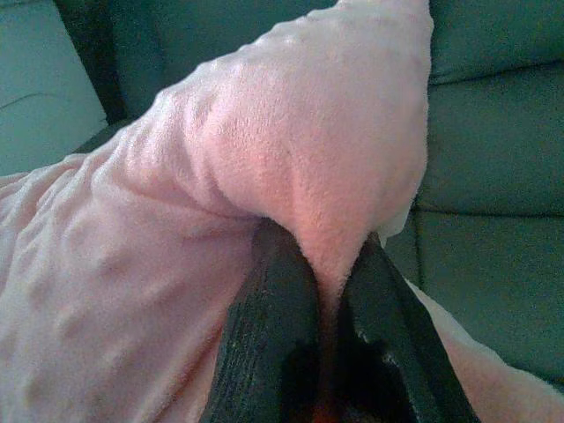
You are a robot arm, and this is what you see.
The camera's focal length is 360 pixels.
When the pillow at <291, 150> and the surface at <44, 285> are compared by distance to the camera, the closer is the pillow at <291, 150>.
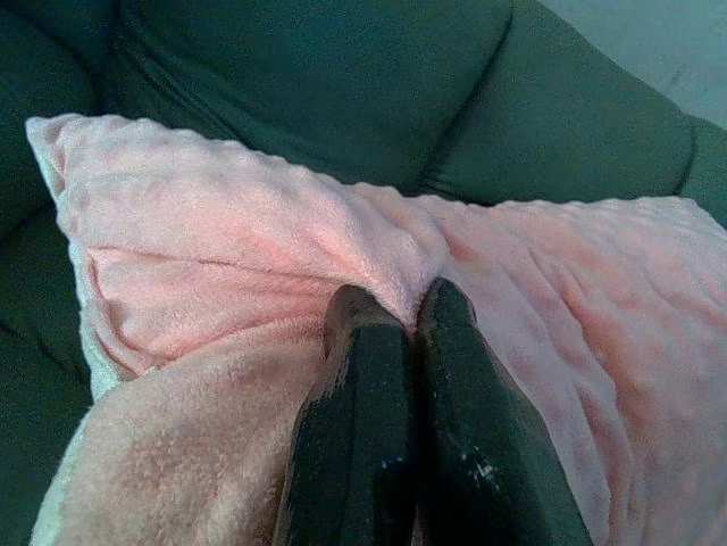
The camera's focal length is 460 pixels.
When the surface at <242, 452> and the surface at <292, 321> are compared by distance to the camera, the closer is the surface at <242, 452>.
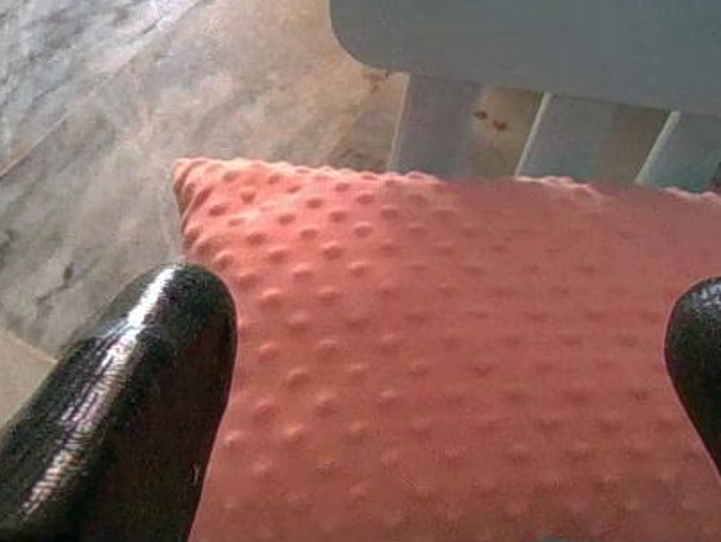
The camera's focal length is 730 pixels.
When the pillow at <526, 371> and the surface at <670, 88> are compared by distance to the camera, the closer is the pillow at <526, 371>.
